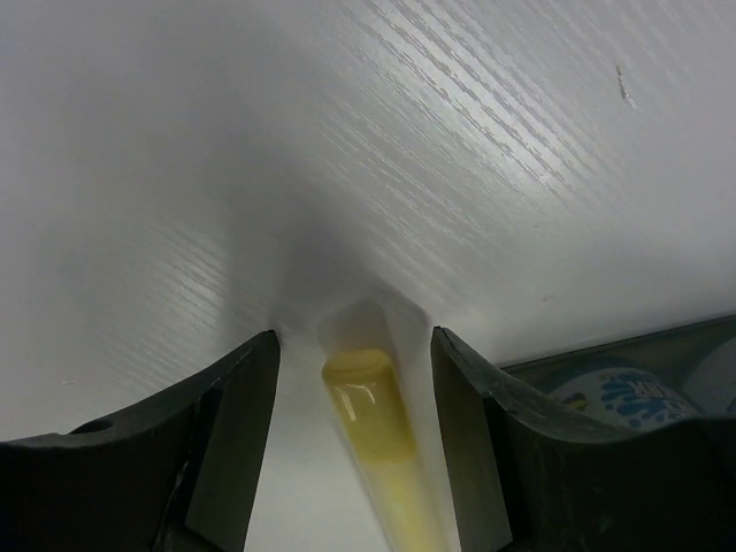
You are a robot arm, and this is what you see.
distance camera the yellow highlighter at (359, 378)
Measure in cm. Tell me briefly.

Measured from the camera, the yellow highlighter is 15.0cm away.

